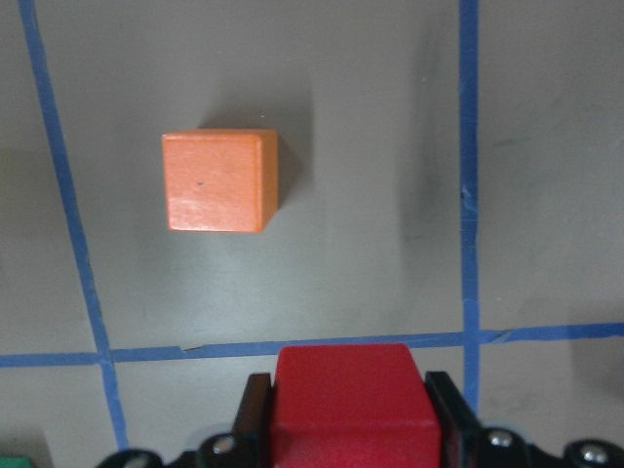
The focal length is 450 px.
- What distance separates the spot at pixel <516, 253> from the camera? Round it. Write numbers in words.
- Eleven inches
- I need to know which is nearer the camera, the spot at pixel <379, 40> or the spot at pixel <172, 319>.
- The spot at pixel <379, 40>
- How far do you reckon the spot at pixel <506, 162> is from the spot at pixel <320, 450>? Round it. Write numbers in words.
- Eight inches
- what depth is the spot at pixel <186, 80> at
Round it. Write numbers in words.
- Ten inches
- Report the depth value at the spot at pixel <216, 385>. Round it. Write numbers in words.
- Twelve inches
